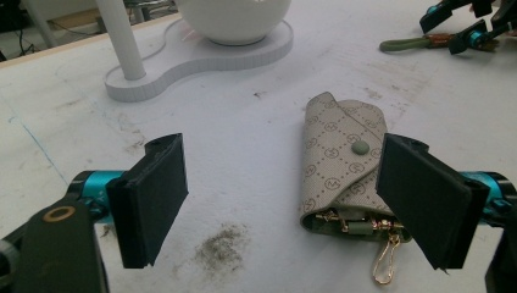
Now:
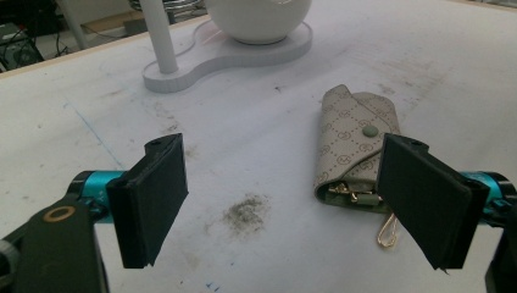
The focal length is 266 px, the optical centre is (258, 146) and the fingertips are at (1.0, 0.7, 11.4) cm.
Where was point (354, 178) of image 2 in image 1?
[344, 204]
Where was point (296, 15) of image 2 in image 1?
[276, 13]
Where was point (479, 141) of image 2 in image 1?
[472, 150]
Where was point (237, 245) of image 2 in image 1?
[211, 291]
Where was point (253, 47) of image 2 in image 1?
[229, 48]
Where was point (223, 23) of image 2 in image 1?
[196, 22]
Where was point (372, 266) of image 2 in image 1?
out of view
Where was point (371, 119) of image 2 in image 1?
[360, 132]
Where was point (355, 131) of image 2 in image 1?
[343, 147]
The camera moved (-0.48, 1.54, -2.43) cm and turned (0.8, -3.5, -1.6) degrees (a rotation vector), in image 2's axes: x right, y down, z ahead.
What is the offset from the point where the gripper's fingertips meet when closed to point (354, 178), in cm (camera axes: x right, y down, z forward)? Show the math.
Same point in image 1: (344, 204)
Lens distortion: small
Without the rotation = (344, 204) rotated by (-0.8, 3.5, 1.6) degrees = (361, 212)
Shift in y = 212 - 178 = 34 px
Pixels from centre = 212 - 146 = 66 px
Depth = (focal length * move down - pixels from centre * move ahead) / shift = (266 * 1.54 - 66 * (-2.43)) / 34 = (409.64 - (-160.38)) / 34 = 570.02 / 34 = 16.8 cm
Right of the camera = (x - centre x) * depth / focal length = (354 - 258) * 16.8 / 266 = 6.1 cm
Down from the camera = (y - centre y) * depth / focal length = (178 - 146) * 16.8 / 266 = 2.0 cm
Offset = (right, down, depth) - fingertips = (6.1, 2.0, 16.8) - (1.0, 0.7, 11.4) = (5.1, 1.3, 5.4) cm
Between the fingers? no
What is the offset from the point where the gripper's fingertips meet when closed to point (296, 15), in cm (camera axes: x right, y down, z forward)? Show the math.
Same point in image 1: (276, 13)
Lens distortion: small
Without the rotation = (276, 13) rotated by (-0.8, 3.5, 1.6) degrees = (296, 18)
Shift in y = 18 - 15 = 3 px, too small to triangulate
Estimated depth: about 31.2 cm
Right of the camera = (x - centre x) * depth / focal length = (296 - 258) * 31.2 / 266 = 4.5 cm
Down from the camera = (y - centre y) * depth / focal length = (15 - 146) * 31.2 / 266 = -15.4 cm
Offset = (right, down, depth) - fingertips = (4.5, -15.4, 31.2) - (1.0, 0.7, 11.4) = (3.5, -16.1, 19.8) cm
Between the fingers? no
